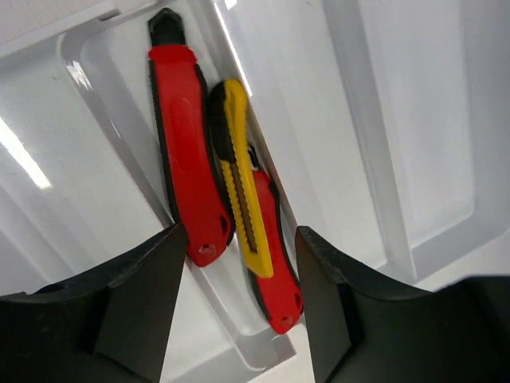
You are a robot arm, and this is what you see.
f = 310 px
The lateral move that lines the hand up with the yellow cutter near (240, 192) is 0.2cm to the left.
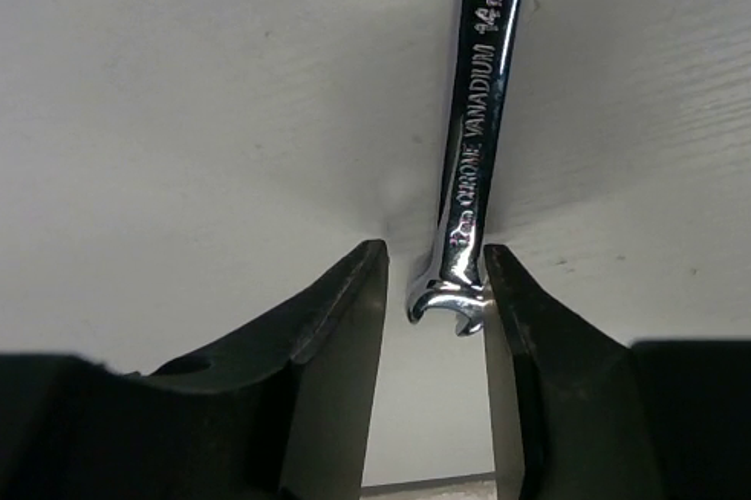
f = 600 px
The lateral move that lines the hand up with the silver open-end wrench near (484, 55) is 1.1cm to the right.
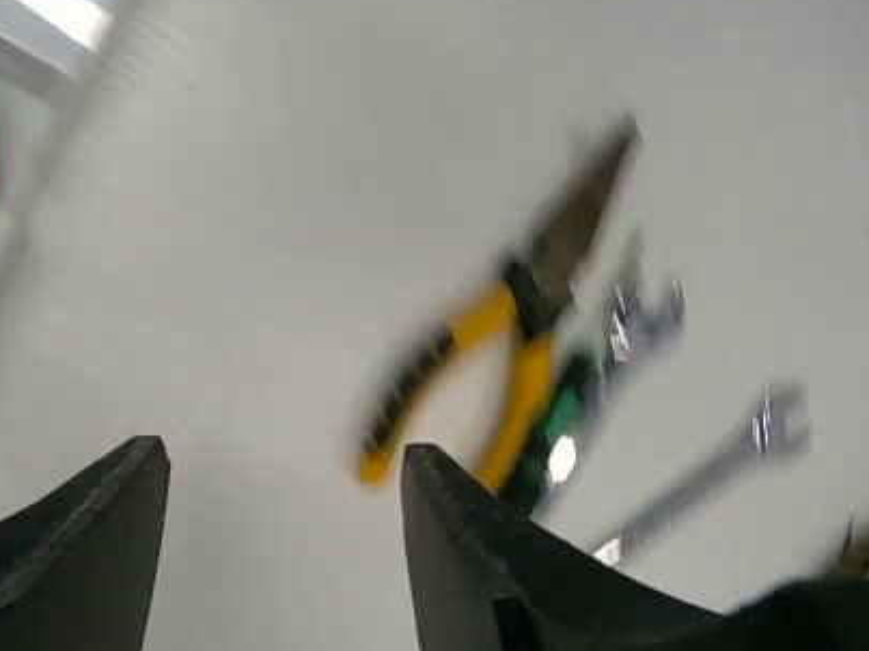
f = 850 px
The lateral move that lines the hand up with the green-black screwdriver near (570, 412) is 9.9cm to the right.
